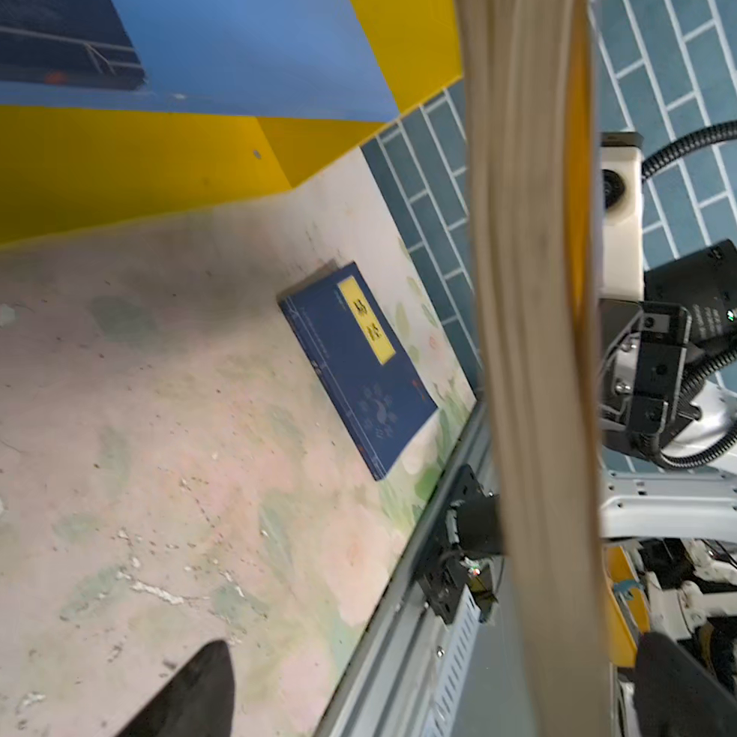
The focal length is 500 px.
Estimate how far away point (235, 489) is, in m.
0.350
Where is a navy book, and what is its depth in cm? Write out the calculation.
Pixel: (364, 367)
Edge pixels: (315, 280), (407, 444)
Apparent size = √((407 − 315)² + (444 − 280)²) = 188 px
Physical size ≈ 18.4 cm
Distance from the camera = focal length × physical size / apparent size = 500 × 18.4 / 188 = 48.9 cm
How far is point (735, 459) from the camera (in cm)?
39.6
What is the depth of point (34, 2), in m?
0.156
